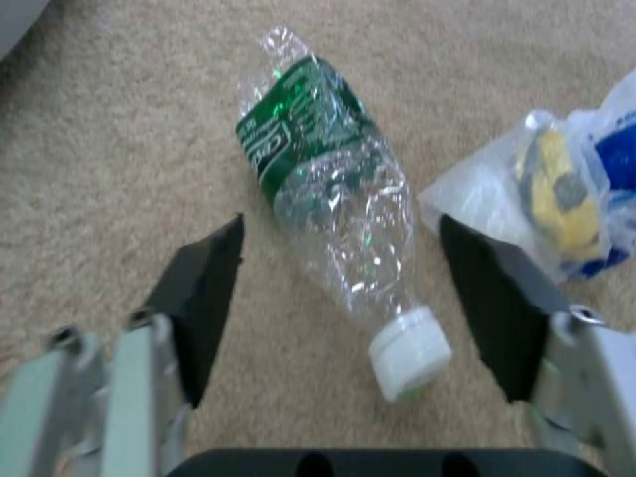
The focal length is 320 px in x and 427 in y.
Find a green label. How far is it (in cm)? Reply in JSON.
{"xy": [310, 114], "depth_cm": 18.0}
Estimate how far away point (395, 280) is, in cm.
16.1
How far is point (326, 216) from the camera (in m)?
0.17
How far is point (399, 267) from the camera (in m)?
0.16
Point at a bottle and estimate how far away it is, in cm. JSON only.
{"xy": [332, 181], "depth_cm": 17.1}
